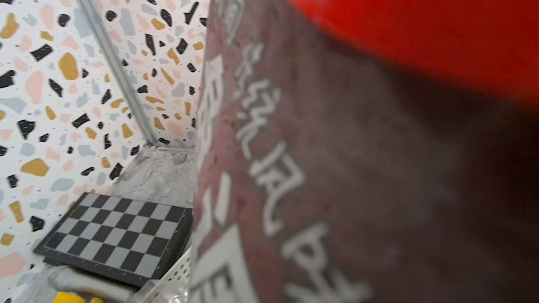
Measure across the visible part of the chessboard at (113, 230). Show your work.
True size ~ 19.4 cm
Edges: (105, 277), (120, 197)
Size in pixels = sqrt((120 - 105)**2 + (277 - 197)**2) = 81 px
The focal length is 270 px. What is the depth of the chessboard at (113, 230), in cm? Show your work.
Distance = focal length * true size / size in pixels = 270 * 19.4 / 81 = 64.7 cm
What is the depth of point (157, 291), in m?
0.453
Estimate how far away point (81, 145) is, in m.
0.757
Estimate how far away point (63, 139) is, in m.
0.712
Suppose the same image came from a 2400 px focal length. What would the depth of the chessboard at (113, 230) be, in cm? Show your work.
Distance = focal length * true size / size in pixels = 2400 * 19.4 / 81 = 574.8 cm
